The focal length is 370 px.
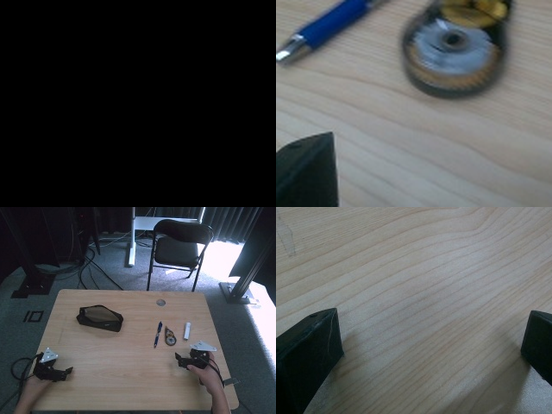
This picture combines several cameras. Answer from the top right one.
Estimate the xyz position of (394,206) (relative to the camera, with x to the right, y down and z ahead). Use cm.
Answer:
(-0.7, 3.8, 13.7)

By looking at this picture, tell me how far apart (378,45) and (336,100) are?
38mm

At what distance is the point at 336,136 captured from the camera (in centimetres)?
15.9

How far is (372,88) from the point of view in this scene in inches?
6.87

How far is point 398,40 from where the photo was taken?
19.3 centimetres

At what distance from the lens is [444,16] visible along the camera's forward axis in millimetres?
179

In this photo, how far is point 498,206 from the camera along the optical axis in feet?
0.439

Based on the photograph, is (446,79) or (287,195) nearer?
(287,195)

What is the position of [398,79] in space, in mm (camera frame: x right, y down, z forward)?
(-7, -11, 176)

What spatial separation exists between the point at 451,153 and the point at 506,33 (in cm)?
6.4

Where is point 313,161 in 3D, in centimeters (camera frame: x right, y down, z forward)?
(-2.1, 1.3, 8.0)

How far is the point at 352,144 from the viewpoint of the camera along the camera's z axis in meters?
0.156

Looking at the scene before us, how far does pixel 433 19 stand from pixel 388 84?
3.7cm

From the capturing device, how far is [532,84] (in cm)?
16.9

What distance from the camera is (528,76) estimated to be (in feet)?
0.564

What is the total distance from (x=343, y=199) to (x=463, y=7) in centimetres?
10.4

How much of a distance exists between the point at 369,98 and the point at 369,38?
0.039m

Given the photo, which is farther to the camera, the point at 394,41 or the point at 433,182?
the point at 394,41

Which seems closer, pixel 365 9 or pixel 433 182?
pixel 433 182

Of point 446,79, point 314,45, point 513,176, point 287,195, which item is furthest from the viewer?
point 314,45

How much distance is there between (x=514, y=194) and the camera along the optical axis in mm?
136

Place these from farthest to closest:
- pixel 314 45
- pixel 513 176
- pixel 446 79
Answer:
pixel 314 45 → pixel 446 79 → pixel 513 176

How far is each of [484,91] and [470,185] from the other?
4.7cm
